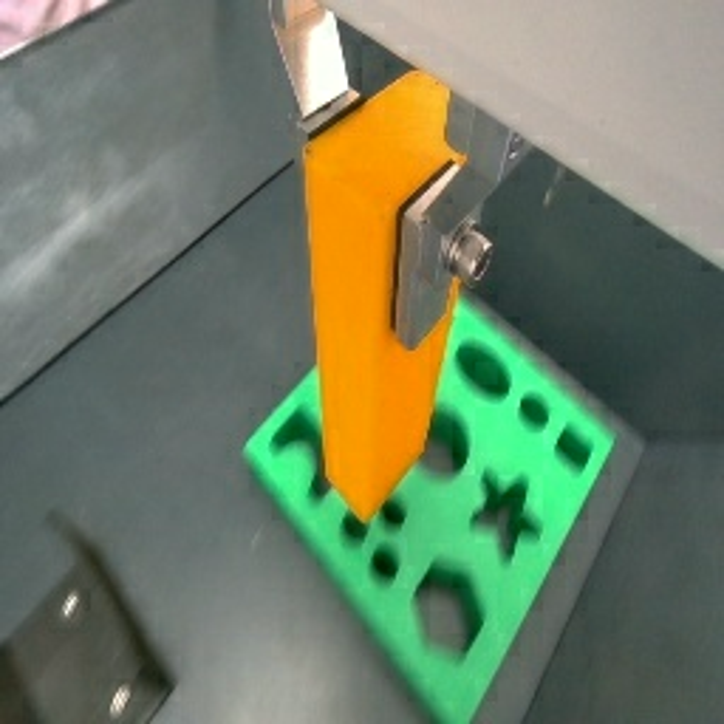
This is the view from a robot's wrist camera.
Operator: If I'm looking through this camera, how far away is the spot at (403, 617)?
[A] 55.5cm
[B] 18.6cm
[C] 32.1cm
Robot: [C]
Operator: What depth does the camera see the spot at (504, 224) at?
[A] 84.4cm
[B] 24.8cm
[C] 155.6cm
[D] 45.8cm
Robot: [D]
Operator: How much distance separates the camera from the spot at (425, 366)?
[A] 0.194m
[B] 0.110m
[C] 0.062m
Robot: [A]
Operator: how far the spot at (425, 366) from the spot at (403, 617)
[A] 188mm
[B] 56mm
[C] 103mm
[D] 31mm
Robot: [A]
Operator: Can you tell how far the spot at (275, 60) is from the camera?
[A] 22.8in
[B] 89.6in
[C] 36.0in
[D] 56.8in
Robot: [A]
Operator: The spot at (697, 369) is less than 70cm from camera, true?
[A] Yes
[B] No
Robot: [A]
